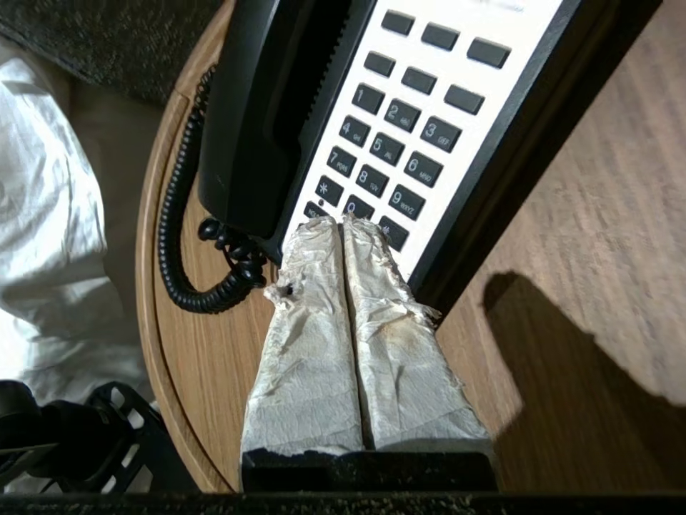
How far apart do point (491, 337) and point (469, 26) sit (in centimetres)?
13.0

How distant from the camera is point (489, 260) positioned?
21.6 centimetres

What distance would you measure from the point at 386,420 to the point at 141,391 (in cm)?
66.6

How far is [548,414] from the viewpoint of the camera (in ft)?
0.653

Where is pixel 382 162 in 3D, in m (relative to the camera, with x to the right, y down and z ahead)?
(0.017, -0.041, 0.205)

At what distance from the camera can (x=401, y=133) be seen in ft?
0.650

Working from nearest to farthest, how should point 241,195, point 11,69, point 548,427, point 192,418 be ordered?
point 548,427
point 241,195
point 192,418
point 11,69

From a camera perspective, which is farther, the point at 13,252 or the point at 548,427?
the point at 13,252

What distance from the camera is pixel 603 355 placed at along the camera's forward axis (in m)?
0.189

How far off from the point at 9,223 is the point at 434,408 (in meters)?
0.560

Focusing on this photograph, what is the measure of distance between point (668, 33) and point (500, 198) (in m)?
0.084

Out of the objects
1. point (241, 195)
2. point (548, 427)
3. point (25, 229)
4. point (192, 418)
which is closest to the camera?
point (548, 427)

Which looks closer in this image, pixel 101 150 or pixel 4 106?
pixel 4 106

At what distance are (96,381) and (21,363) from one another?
10.2cm

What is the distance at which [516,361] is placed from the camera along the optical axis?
0.680 ft

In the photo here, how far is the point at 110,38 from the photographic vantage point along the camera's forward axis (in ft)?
1.437

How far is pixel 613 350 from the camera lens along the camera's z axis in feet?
0.612

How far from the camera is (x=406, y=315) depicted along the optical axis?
92 millimetres

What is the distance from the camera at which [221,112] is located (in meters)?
0.218

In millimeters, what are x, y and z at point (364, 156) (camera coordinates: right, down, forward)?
(9, -45, 211)

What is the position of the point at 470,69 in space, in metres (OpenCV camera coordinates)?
(0.048, -0.071, 0.179)

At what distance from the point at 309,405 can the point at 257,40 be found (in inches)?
7.00

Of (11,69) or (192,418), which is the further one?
(11,69)
